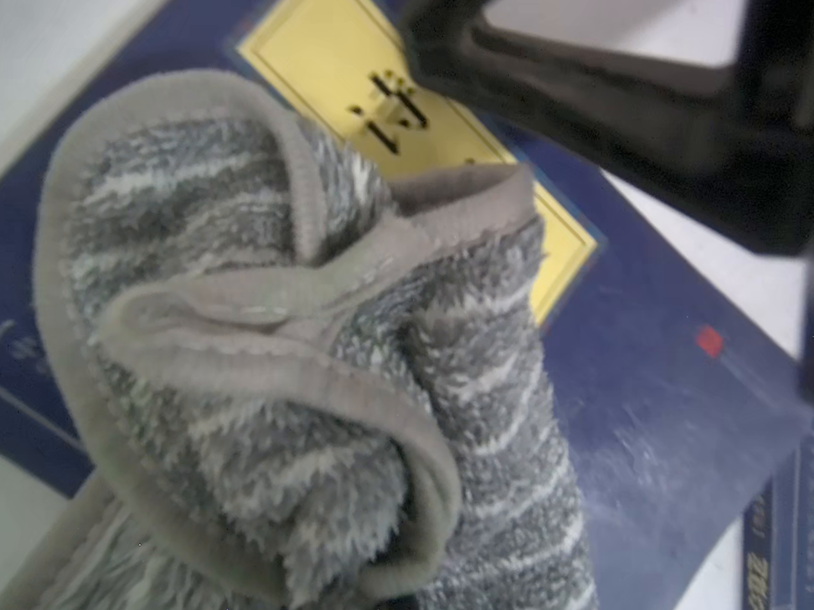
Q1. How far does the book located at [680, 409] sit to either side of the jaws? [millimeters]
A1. right: 92

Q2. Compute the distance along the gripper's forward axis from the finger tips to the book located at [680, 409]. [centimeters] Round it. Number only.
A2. 4

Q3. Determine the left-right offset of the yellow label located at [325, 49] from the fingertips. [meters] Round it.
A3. left: 0.01

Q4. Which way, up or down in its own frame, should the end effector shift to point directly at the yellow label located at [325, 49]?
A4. up

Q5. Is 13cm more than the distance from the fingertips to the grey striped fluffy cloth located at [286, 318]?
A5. yes

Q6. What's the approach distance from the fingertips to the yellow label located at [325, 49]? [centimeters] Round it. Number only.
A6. 5

